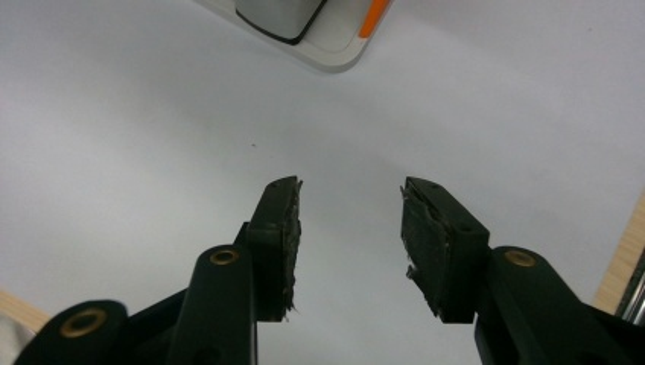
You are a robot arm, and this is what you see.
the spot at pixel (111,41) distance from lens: 23.7 cm.
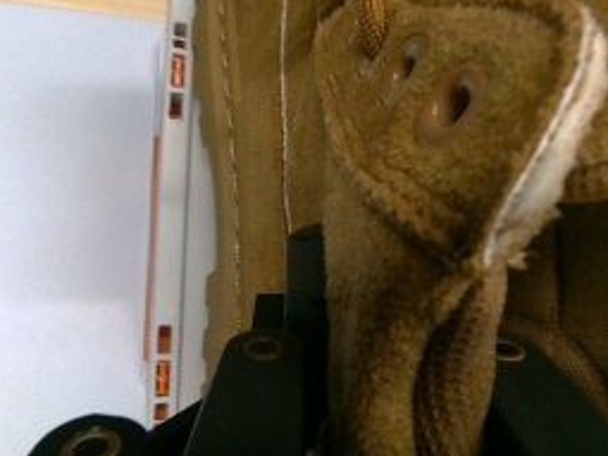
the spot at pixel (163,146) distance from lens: 18.4 cm.
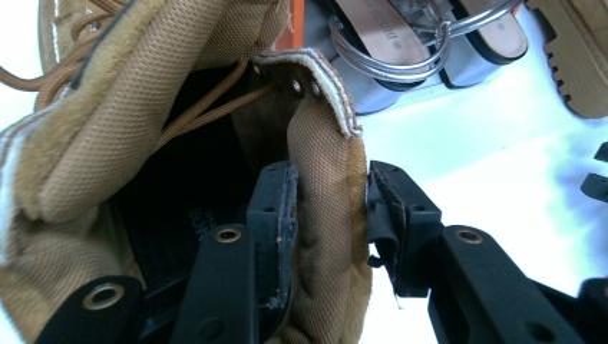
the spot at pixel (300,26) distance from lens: 20.6 cm.
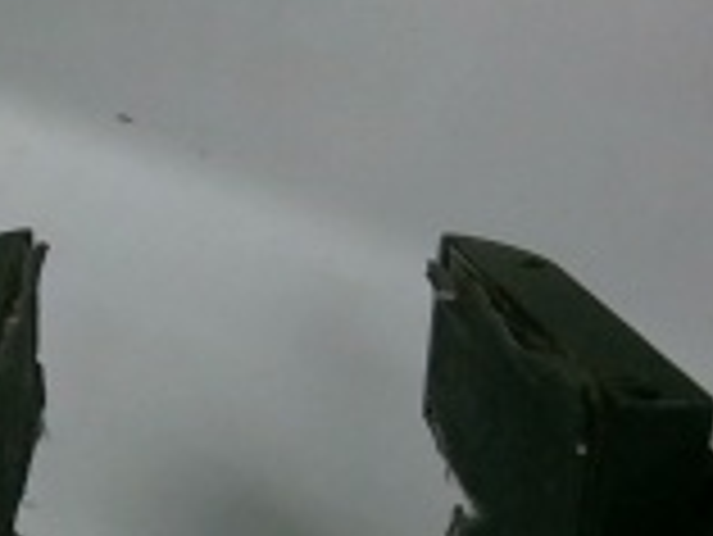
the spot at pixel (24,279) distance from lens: 8.7 cm.
